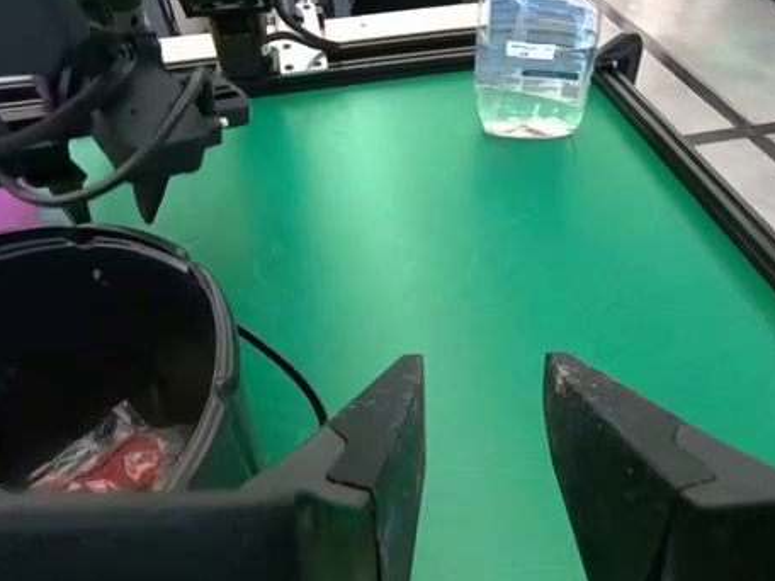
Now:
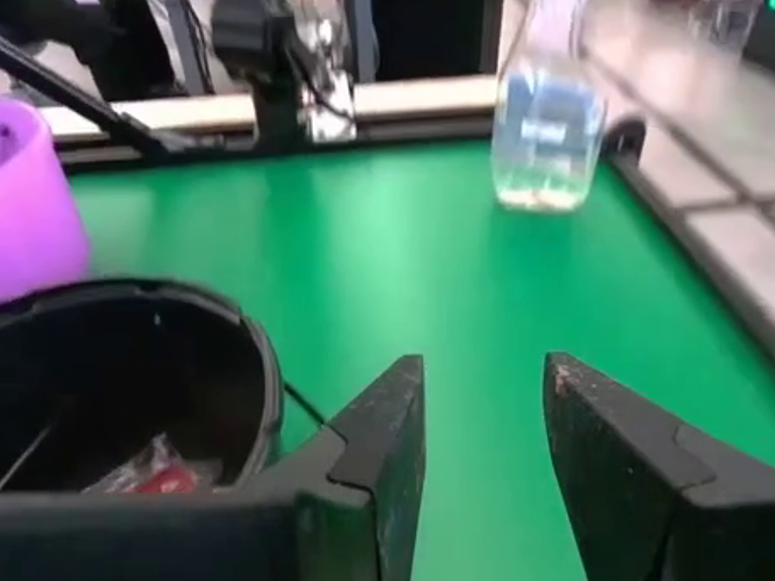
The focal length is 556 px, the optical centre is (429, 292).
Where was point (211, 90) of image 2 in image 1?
[177, 33]
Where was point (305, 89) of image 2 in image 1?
[267, 16]
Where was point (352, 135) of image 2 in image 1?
[323, 65]
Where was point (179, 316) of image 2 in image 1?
[120, 269]
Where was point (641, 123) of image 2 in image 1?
[637, 38]
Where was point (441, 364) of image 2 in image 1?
[428, 310]
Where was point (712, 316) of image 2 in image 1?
[720, 245]
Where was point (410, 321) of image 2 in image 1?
[393, 265]
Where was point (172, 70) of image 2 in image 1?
[137, 18]
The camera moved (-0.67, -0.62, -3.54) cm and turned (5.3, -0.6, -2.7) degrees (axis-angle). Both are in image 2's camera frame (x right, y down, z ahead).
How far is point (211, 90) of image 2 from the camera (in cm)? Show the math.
Match in image 1: (177, 33)
Lens distortion: small
Corrected for the turn = (177, 33) rotated by (-5.3, 0.6, 2.7) degrees = (204, 83)
Disparity in x = 204 - 211 = -7 px, too small to triangulate
Estimated depth ≈ 191.8 cm
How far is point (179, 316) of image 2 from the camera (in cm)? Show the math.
Match in image 1: (120, 269)
Lens distortion: small
Corrected for the turn = (120, 269) rotated by (-5.3, 0.6, 2.7) degrees = (128, 306)
Disparity in x = 128 - 179 = -51 px
Pixels from centre = 128 - 429 = -301 px
Depth = (focal length * move right - pixels from centre * move ahead) / disparity = (556 * (-0.67) - (-301) * (-3.54)) / (-51) = (-372.52 - 1065.54) / (-51) = -1438.06 / (-51) = 28.2 cm
